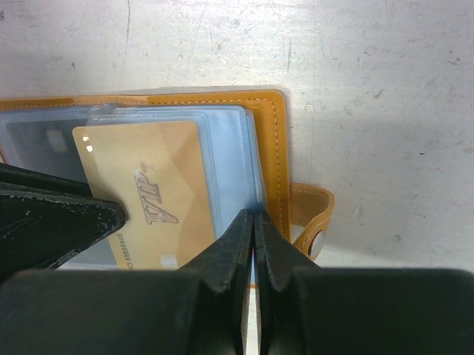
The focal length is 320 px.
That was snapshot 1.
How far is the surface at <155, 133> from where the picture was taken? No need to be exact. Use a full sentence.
The distance between the lens and the surface at <155, 133> is 14 centimeters.

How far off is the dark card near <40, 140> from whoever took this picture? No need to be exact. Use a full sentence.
The camera's distance to the dark card near <40, 140> comes out to 17 centimeters.

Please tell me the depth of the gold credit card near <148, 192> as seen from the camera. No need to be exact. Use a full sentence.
Relative to the camera, the gold credit card near <148, 192> sits at a depth of 15 centimeters.

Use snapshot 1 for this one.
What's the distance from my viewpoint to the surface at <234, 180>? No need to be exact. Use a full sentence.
As far as I can tell, the surface at <234, 180> is 14 centimeters from the camera.

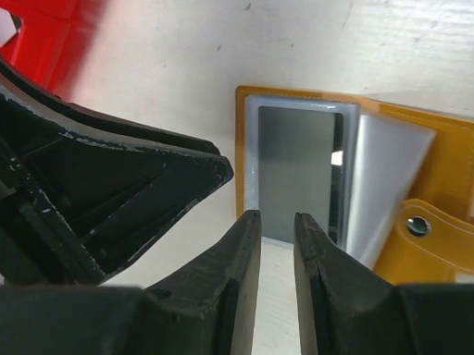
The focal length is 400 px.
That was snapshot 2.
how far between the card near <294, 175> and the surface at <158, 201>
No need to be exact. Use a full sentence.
The segment joining the card near <294, 175> and the surface at <158, 201> has a length of 9 centimeters.

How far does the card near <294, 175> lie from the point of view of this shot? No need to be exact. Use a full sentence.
The card near <294, 175> has a depth from the camera of 24 centimeters.

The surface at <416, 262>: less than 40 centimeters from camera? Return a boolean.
true

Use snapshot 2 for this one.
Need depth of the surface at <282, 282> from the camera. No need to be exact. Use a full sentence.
In camera coordinates, the surface at <282, 282> has a depth of 29 centimeters.

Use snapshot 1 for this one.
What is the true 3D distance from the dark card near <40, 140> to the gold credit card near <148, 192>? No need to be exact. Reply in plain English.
Straight-line distance, the dark card near <40, 140> to the gold credit card near <148, 192>: 7 centimeters.

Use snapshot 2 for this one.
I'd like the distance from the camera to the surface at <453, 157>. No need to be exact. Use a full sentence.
The surface at <453, 157> lies at roughly 19 centimeters from the camera.

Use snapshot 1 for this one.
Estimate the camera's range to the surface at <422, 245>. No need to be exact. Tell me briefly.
The surface at <422, 245> is at a depth of 14 centimeters.

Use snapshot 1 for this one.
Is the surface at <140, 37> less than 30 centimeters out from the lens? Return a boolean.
true

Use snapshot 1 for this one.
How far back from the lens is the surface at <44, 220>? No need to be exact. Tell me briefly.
The depth of the surface at <44, 220> is 13 centimeters.

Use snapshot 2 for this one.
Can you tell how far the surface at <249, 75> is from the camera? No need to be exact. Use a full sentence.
The distance between the lens and the surface at <249, 75> is 26 centimeters.

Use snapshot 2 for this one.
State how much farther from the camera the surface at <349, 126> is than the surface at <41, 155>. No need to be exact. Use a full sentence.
Relative to the surface at <41, 155>, the surface at <349, 126> is further back by 6 centimeters.

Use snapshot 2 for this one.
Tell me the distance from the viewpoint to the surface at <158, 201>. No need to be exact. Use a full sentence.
The image puts the surface at <158, 201> at a depth of 19 centimeters.

